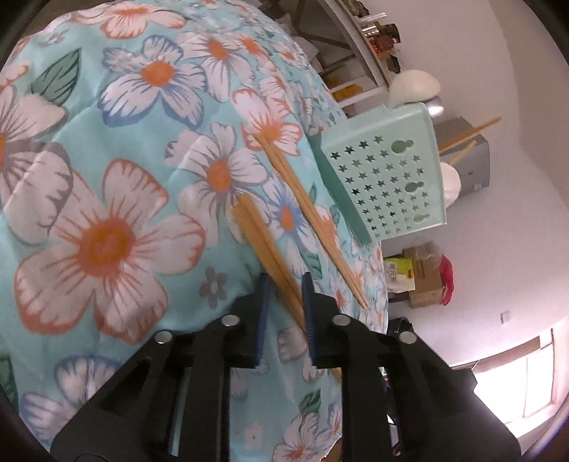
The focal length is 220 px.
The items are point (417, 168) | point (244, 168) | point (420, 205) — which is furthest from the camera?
point (420, 205)

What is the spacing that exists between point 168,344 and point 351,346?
0.062 metres

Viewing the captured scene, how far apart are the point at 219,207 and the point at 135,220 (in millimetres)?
43

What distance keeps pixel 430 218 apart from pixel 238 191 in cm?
26.7

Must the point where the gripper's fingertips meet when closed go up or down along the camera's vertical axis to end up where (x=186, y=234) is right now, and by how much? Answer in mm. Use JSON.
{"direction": "up", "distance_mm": 31}

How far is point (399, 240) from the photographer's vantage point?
7.029 ft

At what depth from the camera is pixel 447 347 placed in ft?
3.934

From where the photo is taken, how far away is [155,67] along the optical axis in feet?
0.239

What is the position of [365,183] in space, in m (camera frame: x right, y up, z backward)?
(0.093, 0.050, -0.238)

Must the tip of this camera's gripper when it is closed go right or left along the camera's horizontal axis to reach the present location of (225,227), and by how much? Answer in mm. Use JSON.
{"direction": "left", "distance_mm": 29}

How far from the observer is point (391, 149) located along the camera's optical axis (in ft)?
0.648

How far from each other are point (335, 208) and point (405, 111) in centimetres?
13.2

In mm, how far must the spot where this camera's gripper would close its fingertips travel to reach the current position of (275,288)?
10

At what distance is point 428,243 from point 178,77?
6.444 ft

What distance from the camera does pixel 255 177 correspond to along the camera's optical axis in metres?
0.127

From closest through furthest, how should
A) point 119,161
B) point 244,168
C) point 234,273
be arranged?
point 119,161
point 234,273
point 244,168

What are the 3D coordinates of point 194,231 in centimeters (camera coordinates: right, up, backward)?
(-3.9, -0.2, -8.7)

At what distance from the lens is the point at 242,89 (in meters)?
0.127

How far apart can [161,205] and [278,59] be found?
0.754ft

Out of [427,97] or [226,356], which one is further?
[427,97]

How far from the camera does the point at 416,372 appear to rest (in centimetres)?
4.7

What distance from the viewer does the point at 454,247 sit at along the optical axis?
1667 millimetres

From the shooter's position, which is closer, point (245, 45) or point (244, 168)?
point (244, 168)

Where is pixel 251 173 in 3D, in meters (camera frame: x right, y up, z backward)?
(-0.020, 0.031, -0.125)

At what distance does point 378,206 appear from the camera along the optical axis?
0.867ft

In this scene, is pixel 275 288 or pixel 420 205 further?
pixel 420 205

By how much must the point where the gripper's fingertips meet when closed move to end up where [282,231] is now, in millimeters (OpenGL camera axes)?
(-2, 31, -10)
